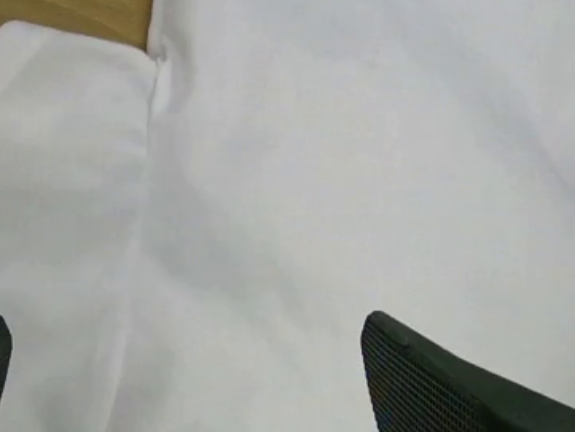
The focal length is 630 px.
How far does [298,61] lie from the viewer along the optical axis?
341 millimetres

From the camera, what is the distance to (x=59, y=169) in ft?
0.826

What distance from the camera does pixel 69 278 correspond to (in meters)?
0.251

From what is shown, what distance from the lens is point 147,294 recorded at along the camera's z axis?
274 millimetres

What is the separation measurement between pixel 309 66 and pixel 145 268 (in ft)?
0.481

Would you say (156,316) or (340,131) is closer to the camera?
(156,316)

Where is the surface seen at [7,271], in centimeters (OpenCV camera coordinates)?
(-11.1, 2.2, 23.5)

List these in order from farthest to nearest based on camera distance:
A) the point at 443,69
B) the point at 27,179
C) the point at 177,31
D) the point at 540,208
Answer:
the point at 540,208 → the point at 443,69 → the point at 177,31 → the point at 27,179

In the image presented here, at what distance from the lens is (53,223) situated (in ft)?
0.815

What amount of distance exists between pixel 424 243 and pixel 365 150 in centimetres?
7.3

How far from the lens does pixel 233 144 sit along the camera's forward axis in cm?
31.0

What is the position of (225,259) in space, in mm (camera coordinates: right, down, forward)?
(-31, 21, 302)

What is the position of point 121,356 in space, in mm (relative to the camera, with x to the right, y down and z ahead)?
(-72, 61, 264)

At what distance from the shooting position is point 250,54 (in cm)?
32.1

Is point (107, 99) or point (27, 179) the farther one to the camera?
point (107, 99)

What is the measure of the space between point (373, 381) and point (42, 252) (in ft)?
0.520

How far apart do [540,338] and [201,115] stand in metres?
0.319

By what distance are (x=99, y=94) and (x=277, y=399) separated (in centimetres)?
17.3

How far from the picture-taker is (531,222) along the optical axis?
1.566 ft

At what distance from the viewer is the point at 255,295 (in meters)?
0.313

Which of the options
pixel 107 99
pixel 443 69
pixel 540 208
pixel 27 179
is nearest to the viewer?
pixel 27 179

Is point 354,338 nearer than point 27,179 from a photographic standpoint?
No

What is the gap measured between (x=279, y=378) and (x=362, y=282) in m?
0.077
